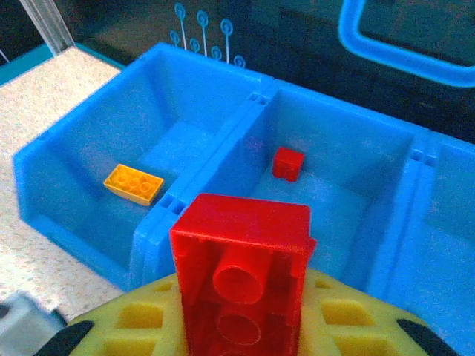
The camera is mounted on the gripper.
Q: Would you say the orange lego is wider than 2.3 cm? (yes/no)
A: yes
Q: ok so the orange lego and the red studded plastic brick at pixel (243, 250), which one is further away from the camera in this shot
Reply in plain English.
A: Of the orange lego and the red studded plastic brick at pixel (243, 250), the camera is farther from the orange lego.
